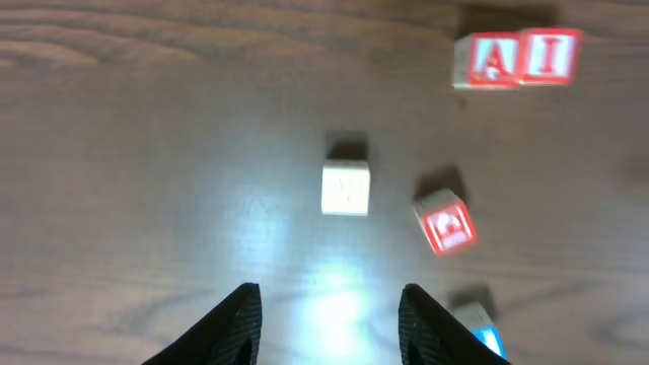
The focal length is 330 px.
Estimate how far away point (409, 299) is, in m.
0.083
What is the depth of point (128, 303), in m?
0.279
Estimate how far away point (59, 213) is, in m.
0.260
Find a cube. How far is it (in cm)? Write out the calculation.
Position in the image: (551, 46)
Edges: (546, 85), (552, 28)
Size in the image = √((552 − 546)² + (85 − 28)²) = 57 px
Real size ≈ 3.1 cm
Distance = focal length × real size / size in the image = 330 × 3.1 / 57 = 17.9 cm
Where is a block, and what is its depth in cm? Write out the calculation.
Position in the image: (346, 173)
Edges: (323, 186), (368, 188)
Size in the image = √((368 − 323)² + (188 − 186)²) = 45 px
Real size ≈ 3.0 cm
Distance = focal length × real size / size in the image = 330 × 3.0 / 45 = 22.0 cm
